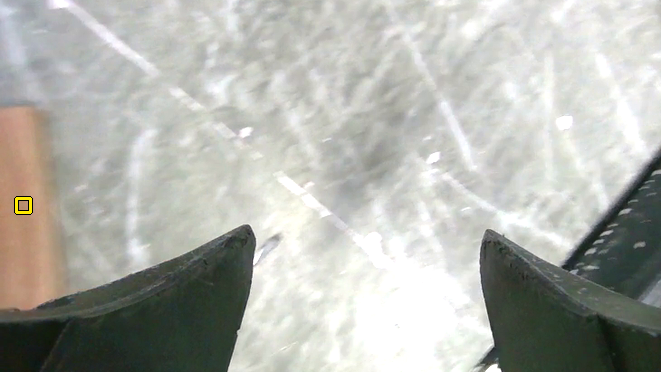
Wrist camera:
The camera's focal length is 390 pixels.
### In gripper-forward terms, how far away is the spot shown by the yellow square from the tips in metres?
Estimated 0.081 m.

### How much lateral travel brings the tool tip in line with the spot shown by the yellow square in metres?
0.250 m to the left, more or less.

